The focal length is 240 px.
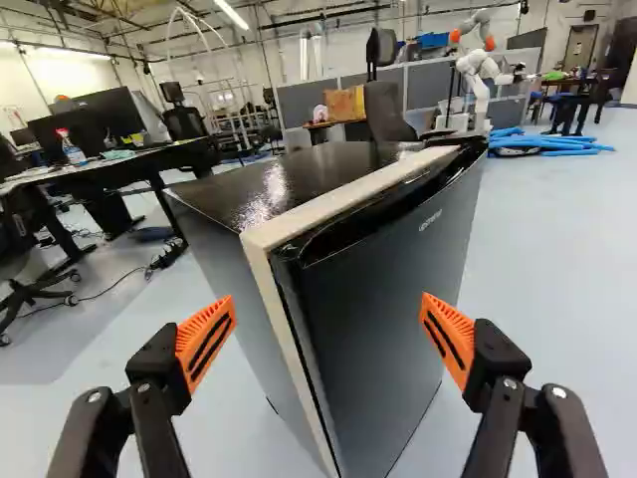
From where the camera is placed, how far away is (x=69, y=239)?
211.8cm

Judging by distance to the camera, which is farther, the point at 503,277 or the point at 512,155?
the point at 512,155

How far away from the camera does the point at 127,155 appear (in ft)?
4.959

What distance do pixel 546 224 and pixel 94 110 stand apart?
334.9cm

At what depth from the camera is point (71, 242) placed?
213.5 centimetres

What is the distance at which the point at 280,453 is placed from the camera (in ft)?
2.335

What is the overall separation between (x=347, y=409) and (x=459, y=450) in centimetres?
58.1

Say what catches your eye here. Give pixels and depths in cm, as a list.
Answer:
- fridge (388, 289): 31.0 cm
- bottle (73, 148): 156.5 cm

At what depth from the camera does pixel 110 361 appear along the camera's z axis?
3.624 ft

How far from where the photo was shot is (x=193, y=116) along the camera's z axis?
248.8cm

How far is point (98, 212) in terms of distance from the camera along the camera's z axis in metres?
2.555

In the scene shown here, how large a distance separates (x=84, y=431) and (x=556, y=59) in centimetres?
928.9

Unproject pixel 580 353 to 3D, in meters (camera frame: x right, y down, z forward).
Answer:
(0.940, 0.386, 0.852)

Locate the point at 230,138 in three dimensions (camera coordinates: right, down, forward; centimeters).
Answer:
(-207.6, -235.4, 506.1)

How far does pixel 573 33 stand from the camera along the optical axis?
5.239 metres

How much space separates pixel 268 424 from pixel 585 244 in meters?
1.934

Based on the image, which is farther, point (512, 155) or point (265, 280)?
point (512, 155)

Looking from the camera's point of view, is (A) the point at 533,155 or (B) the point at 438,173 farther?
(A) the point at 533,155
